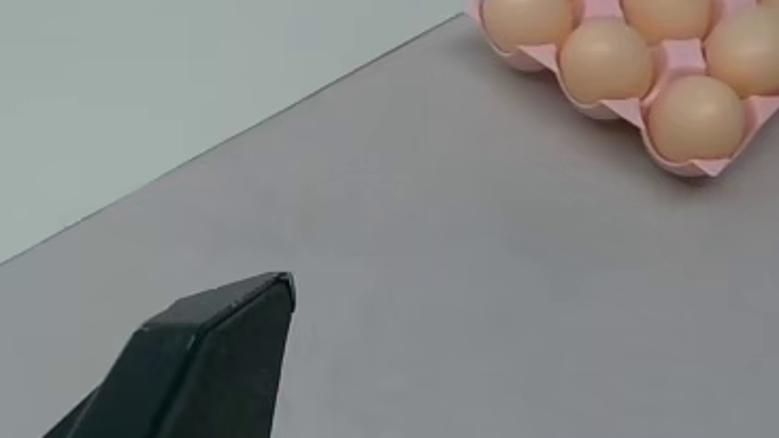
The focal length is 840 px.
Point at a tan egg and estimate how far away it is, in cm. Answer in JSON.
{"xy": [752, 52], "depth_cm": 34.6}
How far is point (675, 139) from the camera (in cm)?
34.0
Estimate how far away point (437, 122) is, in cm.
37.1
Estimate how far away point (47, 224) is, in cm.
32.9
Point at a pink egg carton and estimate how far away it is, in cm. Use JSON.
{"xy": [682, 58], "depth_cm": 35.9}
